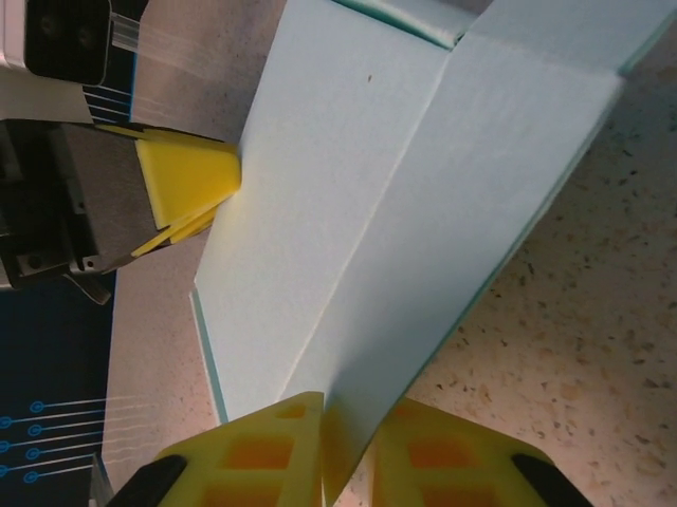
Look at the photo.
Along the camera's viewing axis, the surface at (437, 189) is 72 millimetres out.
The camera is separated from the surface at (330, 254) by 103 millimetres.
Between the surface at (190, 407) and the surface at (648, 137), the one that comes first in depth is the surface at (648, 137).
